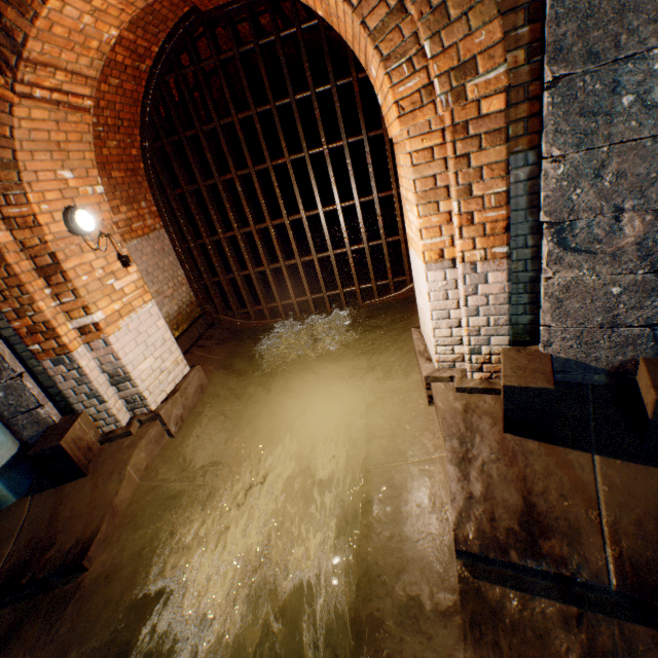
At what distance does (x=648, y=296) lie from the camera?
2.06m

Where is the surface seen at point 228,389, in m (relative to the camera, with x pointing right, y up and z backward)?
(-1.45, -0.87, -4.76)

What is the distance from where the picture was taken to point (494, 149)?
6.89 feet

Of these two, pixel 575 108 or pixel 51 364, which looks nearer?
pixel 575 108

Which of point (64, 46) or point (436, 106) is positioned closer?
point (436, 106)

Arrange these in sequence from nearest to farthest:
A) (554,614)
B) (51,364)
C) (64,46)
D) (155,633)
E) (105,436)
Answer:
(554,614), (155,633), (64,46), (51,364), (105,436)

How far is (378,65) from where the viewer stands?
2270mm

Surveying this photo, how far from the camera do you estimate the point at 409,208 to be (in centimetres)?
290

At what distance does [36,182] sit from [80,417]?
232 cm

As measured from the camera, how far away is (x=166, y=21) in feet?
13.9

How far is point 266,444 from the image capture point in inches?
148

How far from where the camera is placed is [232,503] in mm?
3162

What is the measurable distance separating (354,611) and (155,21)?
253 inches

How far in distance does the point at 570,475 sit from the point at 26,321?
472cm

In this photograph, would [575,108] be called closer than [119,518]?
Yes

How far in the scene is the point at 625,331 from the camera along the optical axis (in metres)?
2.21

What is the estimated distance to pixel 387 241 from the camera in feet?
18.2

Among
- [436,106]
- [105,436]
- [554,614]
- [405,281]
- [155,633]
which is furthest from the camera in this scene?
[405,281]

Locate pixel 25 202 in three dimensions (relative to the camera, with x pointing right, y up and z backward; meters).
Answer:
(-2.65, 1.11, -2.87)

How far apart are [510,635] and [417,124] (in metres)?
3.10

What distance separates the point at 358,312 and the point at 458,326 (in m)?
3.19

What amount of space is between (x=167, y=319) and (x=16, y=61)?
3476mm

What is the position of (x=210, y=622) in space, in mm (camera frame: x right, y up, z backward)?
(-836, -2067, -2316)
